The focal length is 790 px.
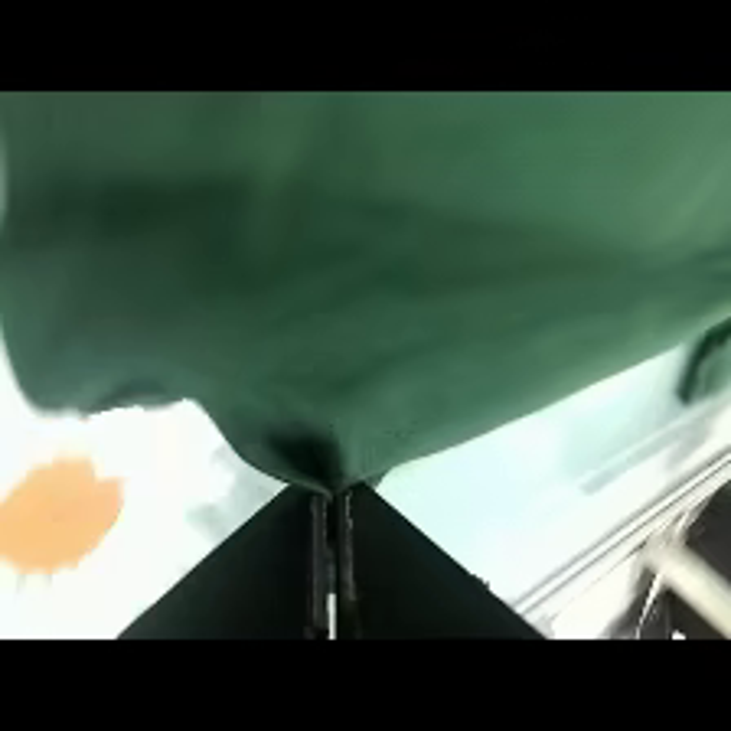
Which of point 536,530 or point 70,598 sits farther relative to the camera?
point 536,530

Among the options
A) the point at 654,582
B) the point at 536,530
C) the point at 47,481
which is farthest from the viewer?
the point at 654,582

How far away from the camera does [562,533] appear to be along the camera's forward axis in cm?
48.0

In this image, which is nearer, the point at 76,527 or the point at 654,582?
the point at 76,527

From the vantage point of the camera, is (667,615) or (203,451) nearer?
(203,451)

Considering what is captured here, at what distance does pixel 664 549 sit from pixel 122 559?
0.506m

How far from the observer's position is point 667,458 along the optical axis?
0.545 metres

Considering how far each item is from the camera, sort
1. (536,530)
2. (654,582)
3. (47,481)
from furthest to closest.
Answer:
(654,582), (536,530), (47,481)

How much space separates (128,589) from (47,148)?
0.142 m

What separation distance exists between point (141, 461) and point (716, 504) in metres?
0.579

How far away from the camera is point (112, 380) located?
0.715ft

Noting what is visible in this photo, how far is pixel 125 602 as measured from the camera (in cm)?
25.6

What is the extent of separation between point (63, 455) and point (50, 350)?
32 millimetres

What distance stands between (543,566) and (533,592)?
2.0 centimetres

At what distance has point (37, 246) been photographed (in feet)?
0.626

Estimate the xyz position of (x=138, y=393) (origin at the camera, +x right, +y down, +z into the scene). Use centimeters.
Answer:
(-5.8, 0.4, 22.6)

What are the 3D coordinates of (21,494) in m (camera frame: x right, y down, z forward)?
(-0.087, 0.032, 0.214)

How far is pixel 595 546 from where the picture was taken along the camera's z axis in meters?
0.526

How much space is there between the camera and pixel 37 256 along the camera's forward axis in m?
0.192

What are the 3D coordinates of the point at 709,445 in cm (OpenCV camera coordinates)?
(27.9, 5.1, 59.2)

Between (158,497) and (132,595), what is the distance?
37 mm

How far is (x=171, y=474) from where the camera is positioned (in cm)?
24.6

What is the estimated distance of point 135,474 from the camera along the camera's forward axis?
0.237 m
